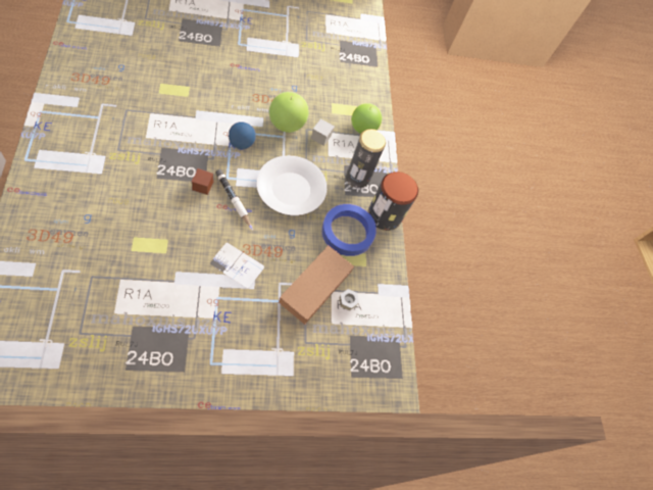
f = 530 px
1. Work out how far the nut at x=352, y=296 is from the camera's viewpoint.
Roughly 99.0cm
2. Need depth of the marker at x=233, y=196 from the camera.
Roughly 103.6cm
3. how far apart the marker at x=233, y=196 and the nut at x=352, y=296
Roughly 30.3cm
